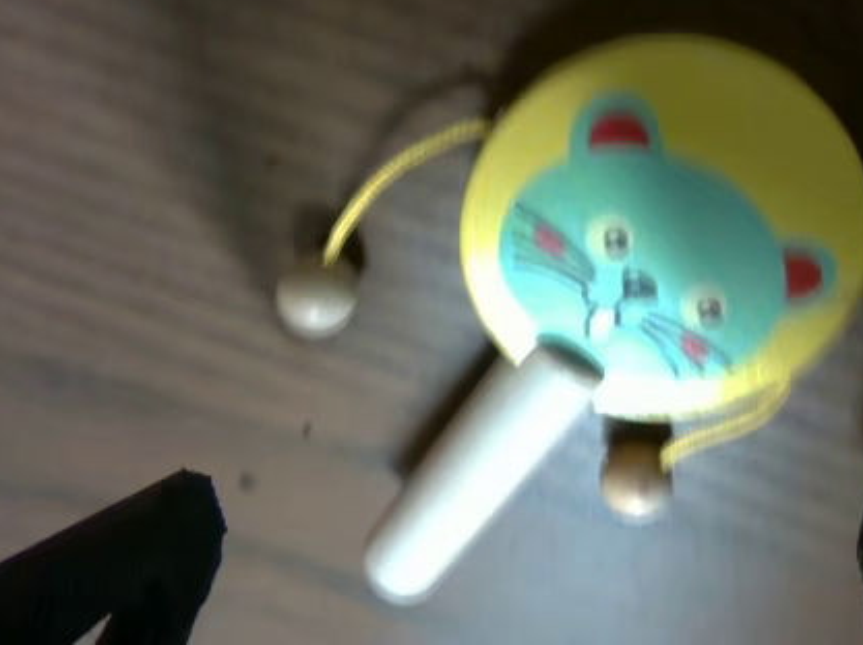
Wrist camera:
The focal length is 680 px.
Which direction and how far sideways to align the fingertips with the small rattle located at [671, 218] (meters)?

0.017 meters to the right

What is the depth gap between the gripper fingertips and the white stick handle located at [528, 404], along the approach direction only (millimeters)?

7 millimeters

